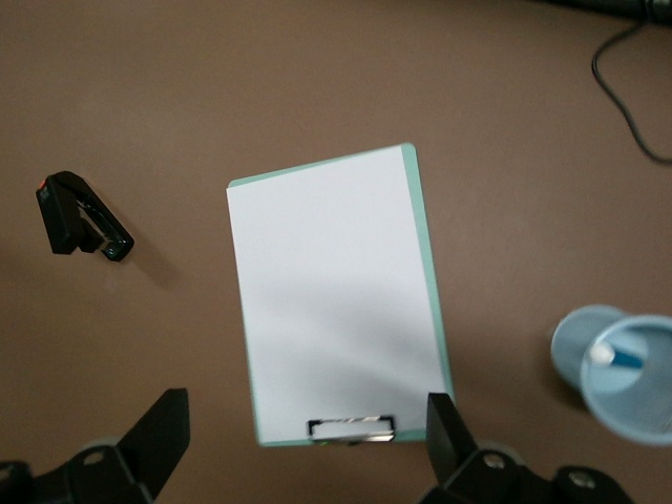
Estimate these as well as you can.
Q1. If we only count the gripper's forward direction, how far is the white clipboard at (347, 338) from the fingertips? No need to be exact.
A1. about 0.27 metres

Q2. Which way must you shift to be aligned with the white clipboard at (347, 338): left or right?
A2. right

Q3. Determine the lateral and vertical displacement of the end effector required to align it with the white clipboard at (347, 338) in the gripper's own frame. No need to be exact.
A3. 0.02 metres right, 0.06 metres down

